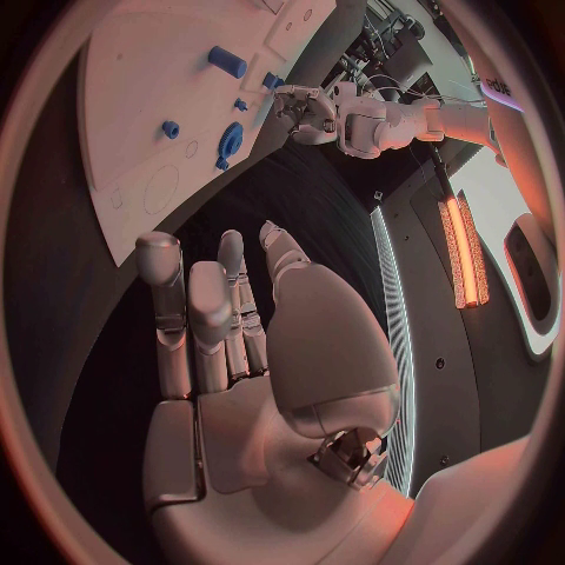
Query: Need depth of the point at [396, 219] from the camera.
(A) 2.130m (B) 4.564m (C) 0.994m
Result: (A) 2.130m
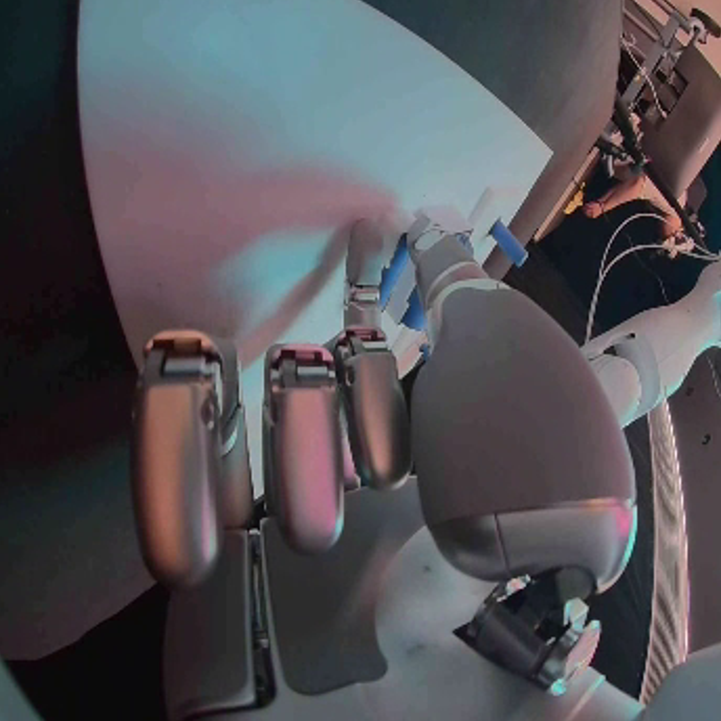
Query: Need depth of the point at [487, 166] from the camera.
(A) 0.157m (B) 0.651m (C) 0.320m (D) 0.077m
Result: (A) 0.157m
